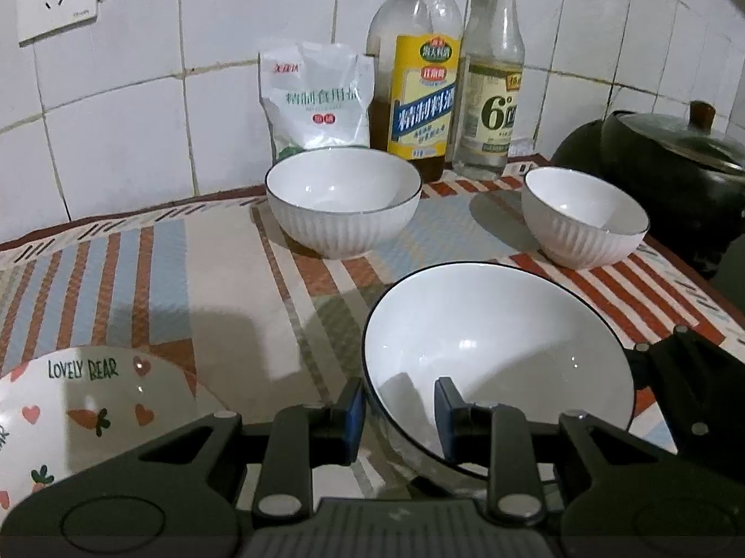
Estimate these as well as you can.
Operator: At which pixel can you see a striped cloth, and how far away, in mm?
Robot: 216,282, 283 millimeters
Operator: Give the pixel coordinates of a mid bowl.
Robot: 343,201
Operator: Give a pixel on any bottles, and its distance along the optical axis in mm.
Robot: 425,91, 362 millimeters
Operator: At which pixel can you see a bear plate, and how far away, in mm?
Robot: 64,418, 149 millimeters
